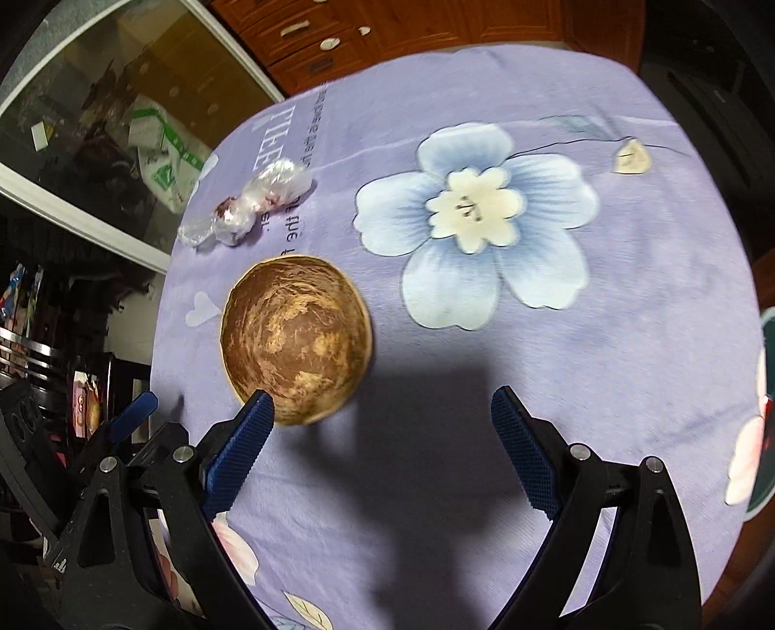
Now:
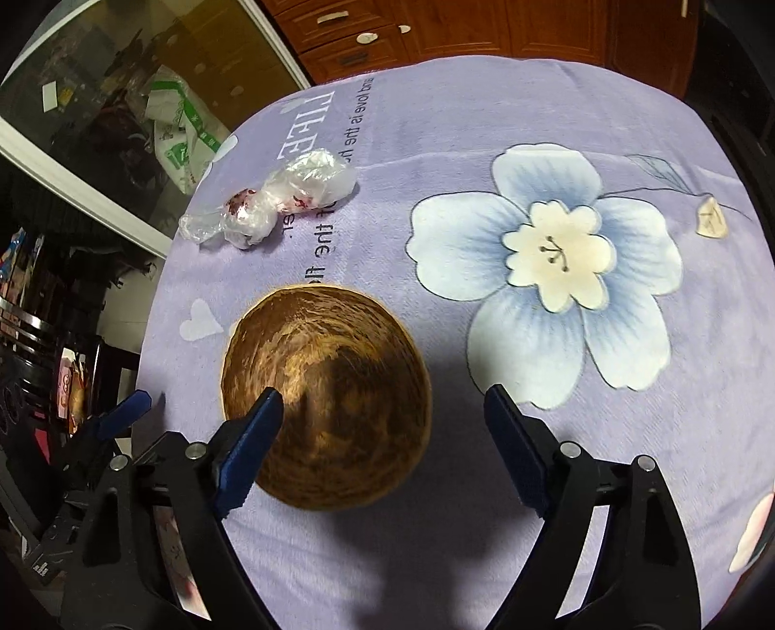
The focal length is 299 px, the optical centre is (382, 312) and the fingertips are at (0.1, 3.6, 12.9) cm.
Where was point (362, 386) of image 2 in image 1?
[326, 331]
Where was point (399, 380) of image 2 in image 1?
[351, 320]
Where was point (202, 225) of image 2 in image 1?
[197, 231]
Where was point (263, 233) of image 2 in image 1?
[245, 229]
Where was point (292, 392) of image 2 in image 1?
[276, 343]
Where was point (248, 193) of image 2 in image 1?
[231, 199]
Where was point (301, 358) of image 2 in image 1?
[280, 316]
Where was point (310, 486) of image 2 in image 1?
[291, 412]
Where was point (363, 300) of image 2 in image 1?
[317, 262]
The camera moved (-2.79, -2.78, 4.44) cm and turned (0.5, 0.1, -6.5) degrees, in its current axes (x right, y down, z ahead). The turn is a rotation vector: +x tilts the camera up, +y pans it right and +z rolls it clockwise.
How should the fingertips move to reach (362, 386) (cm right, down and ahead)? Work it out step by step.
In image 1: (326, 331)
Lens distortion: small
Corrected for the turn = (326, 331) rotated by (-0.5, -0.1, 6.5) degrees = (323, 327)
Shift in y = 327 - 386 = -59 px
Pixels from centre = 327 - 312 = 15 px
Depth = (focal length * move down - pixels from centre * move ahead) / shift = (299 * (-2.78) - 15 * 4.44) / (-59) = (-831.22 - 66.6) / (-59) = -897.82 / (-59) = 15.2 cm
Right of the camera = (x - centre x) * depth / focal length = (362 - 382) * 15.2 / 299 = -1.0 cm
Down from the camera = (y - centre y) * depth / focal length = (386 - 312) * 15.2 / 299 = 3.8 cm
Offset = (right, down, depth) - fingertips = (-1.0, 3.8, 15.2) - (0.1, 3.6, 12.9) = (-1.1, 0.2, 2.3) cm
Between the fingers? no
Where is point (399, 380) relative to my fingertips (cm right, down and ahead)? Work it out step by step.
In image 1: (351, 320)
Lens distortion: small
Corrected for the turn = (351, 320) rotated by (-0.5, -0.1, 6.5) degrees = (350, 319)
Shift in y = 319 - 380 = -61 px
Pixels from centre = 319 - 312 = 7 px
Depth = (focal length * move down - pixels from centre * move ahead) / shift = (299 * (-2.78) - 7 * 4.44) / (-61) = (-831.22 - 31.08) / (-61) = -862.3 / (-61) = 14.1 cm
Right of the camera = (x - centre x) * depth / focal length = (399 - 382) * 14.1 / 299 = 0.8 cm
Down from the camera = (y - centre y) * depth / focal length = (380 - 312) * 14.1 / 299 = 3.2 cm
Offset = (right, down, depth) - fingertips = (0.8, 3.2, 14.1) - (0.1, 3.6, 12.9) = (0.7, -0.4, 1.2) cm
Between the fingers? maybe
